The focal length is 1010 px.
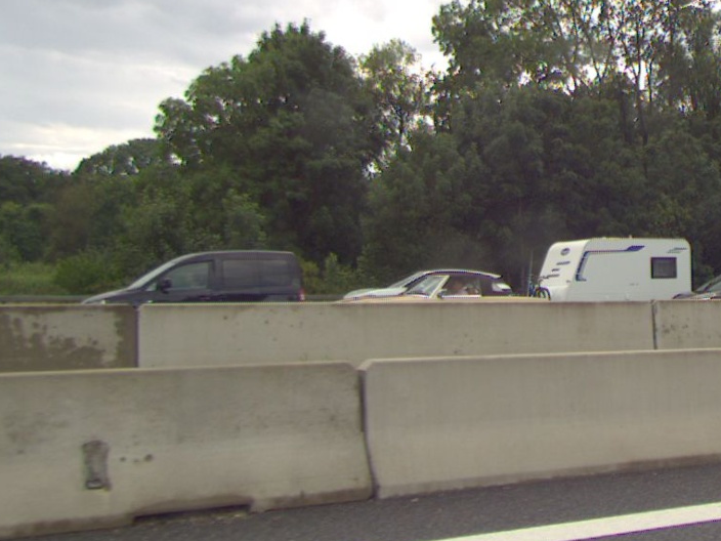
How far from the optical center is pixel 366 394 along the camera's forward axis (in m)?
6.42

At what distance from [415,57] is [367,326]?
6078cm

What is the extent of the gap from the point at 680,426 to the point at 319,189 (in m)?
47.1

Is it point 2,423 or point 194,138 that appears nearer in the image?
point 2,423

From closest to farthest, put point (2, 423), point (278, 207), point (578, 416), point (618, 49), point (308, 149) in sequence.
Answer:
point (2, 423) < point (578, 416) < point (278, 207) < point (308, 149) < point (618, 49)

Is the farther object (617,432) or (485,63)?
(485,63)

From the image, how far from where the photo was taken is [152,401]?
602cm

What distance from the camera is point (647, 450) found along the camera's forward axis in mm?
6891

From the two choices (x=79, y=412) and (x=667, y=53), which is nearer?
(x=79, y=412)

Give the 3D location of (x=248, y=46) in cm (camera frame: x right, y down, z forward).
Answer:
(-572, -1144, 5584)

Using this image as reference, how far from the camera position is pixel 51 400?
231 inches

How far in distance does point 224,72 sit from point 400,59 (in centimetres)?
1903

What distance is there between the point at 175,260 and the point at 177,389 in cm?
3784

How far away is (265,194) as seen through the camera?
177ft

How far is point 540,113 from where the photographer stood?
162 ft

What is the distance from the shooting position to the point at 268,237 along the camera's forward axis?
52.1 meters

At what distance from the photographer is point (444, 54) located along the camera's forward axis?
6308cm

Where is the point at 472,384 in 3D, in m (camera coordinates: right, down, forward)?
(0.73, 0.72, 6.62)

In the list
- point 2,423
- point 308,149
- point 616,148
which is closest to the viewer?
point 2,423

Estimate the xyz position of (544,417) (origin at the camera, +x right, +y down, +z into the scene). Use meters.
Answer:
(1.24, 0.96, 6.78)

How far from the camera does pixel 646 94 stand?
2406 inches

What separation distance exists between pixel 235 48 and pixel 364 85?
7018 millimetres

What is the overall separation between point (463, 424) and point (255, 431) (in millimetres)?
1321
